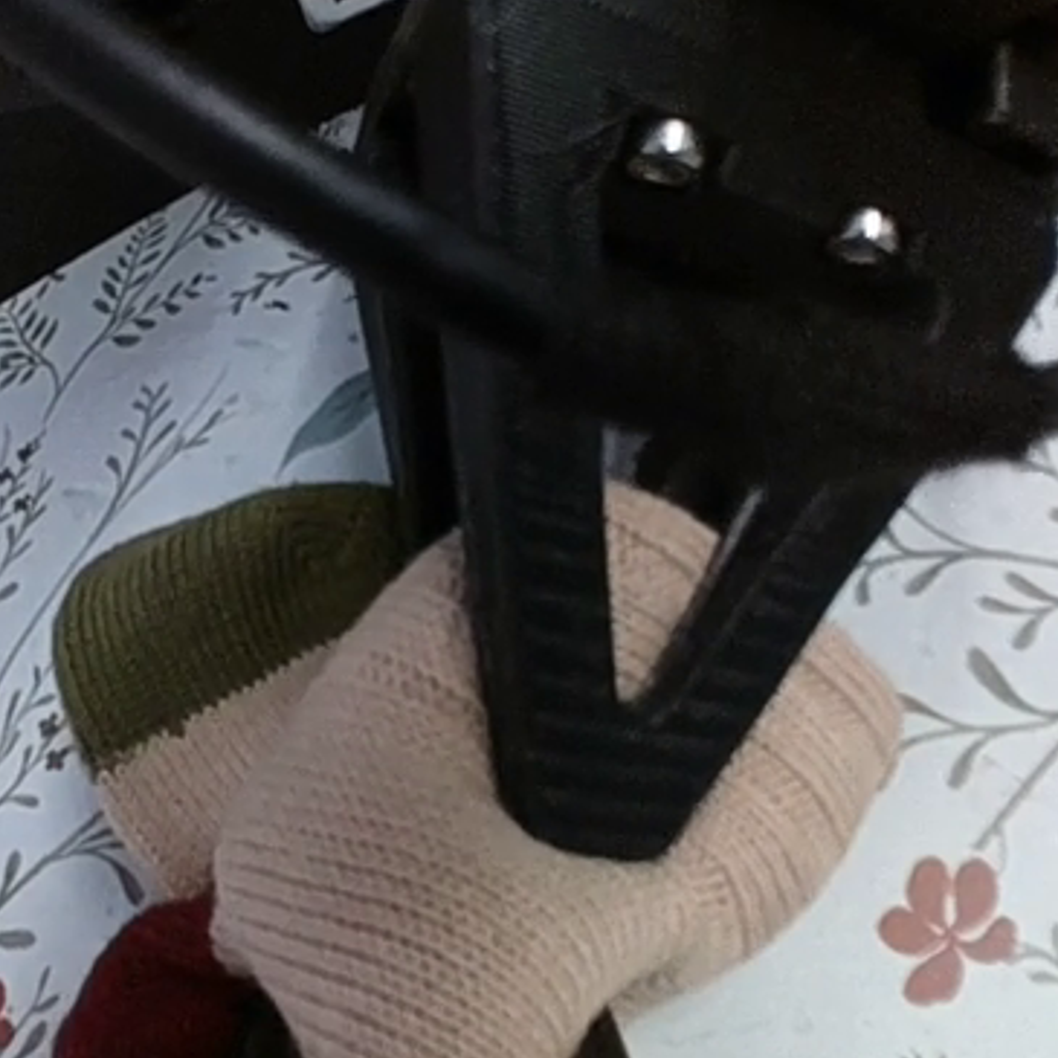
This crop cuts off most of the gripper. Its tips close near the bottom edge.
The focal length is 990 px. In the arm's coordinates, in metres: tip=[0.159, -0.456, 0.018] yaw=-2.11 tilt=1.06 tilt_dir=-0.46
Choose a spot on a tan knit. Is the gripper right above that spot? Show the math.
Tan knit: pixel (436, 952)
Going straight down, the gripper lands at: (434, 1016)
Gap right in the picture ~ 0.005 m
Gap up in the picture ~ 0.002 m
Picture right, in the arm's axes = (cos(yaw), sin(yaw)) = (cos(-2.11), sin(-2.11)) = (-0.513, -0.858)
Picture up, in the arm's axes = (-sin(yaw), cos(yaw)) = (0.858, -0.513)
Move = gap right * picture right + gap up * picture up = 0.005 * (-0.513, -0.858) + 0.002 * (0.858, -0.513) = (-0.001, -0.005) m
Goal = tip + move = (0.159, -0.456) + (-0.001, -0.005) = (0.158, -0.461) m
Length of the move = sqrt((-0.001)**2 + (-0.005)**2) = 0.005 m
Lined up (within 0.02 m)? 0.005 < 0.02, so yes
